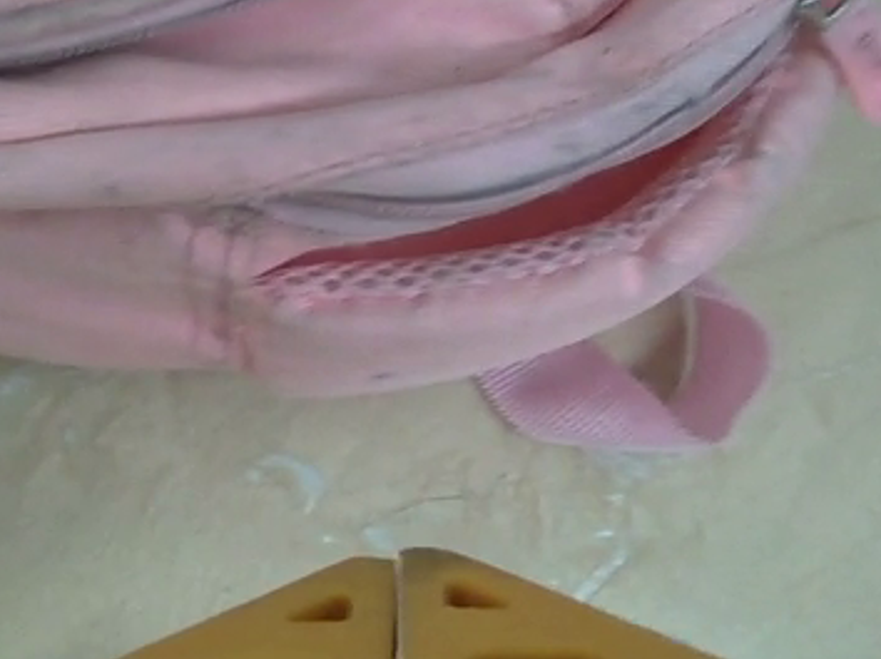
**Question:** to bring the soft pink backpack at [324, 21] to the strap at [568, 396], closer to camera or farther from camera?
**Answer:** farther

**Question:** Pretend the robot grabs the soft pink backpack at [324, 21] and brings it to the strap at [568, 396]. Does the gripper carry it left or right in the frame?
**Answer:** right

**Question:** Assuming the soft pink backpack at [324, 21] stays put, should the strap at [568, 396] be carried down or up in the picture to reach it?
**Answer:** up

